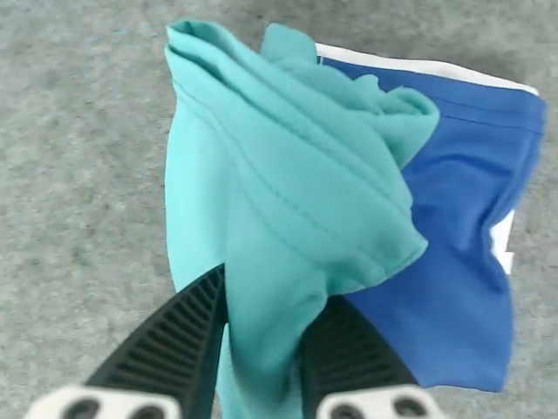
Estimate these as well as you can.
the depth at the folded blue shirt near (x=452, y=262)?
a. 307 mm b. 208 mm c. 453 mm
b
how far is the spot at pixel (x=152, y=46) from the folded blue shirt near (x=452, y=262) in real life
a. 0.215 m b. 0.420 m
a
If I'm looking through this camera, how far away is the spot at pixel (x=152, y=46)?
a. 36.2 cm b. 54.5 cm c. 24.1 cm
c
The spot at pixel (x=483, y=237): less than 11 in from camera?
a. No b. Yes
b
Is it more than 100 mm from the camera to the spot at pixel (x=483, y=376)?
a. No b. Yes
b
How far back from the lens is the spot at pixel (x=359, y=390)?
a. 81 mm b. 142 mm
a
